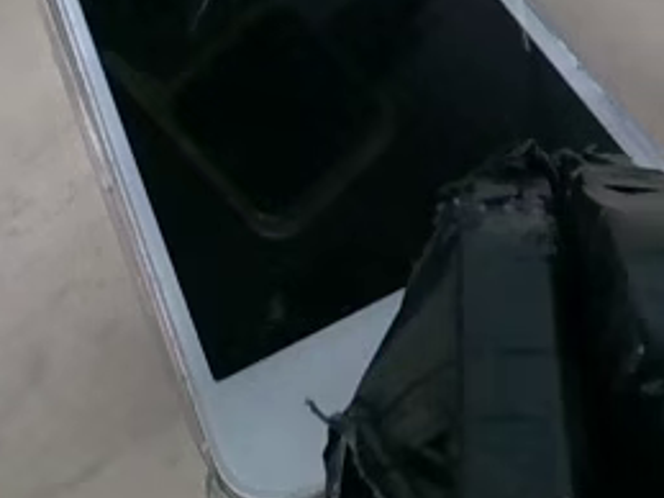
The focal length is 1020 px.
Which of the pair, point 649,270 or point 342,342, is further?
point 342,342

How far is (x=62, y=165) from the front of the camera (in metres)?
0.140

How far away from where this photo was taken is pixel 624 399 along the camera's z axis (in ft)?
0.211

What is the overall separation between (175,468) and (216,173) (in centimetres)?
3.5

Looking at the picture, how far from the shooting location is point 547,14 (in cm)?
13.3

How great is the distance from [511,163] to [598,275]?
0.021 meters

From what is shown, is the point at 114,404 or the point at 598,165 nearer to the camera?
the point at 598,165

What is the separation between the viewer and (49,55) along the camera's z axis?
0.147m

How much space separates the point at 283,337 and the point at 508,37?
0.050 meters

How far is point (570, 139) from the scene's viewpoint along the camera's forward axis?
0.124m

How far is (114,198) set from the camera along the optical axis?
13.4 centimetres

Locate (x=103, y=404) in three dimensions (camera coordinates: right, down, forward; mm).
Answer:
(-26, 17, 124)

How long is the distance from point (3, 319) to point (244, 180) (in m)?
0.034

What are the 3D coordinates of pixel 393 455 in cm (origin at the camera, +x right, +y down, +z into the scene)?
(0.4, 1.2, 6.3)

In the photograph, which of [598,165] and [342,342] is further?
[342,342]

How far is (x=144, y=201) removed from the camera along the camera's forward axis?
0.429ft

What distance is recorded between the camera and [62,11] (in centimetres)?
14.8

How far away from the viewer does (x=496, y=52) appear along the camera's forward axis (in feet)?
0.432

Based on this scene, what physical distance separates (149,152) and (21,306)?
25 mm

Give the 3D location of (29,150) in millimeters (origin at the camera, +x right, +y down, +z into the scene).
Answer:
(-41, -14, 143)
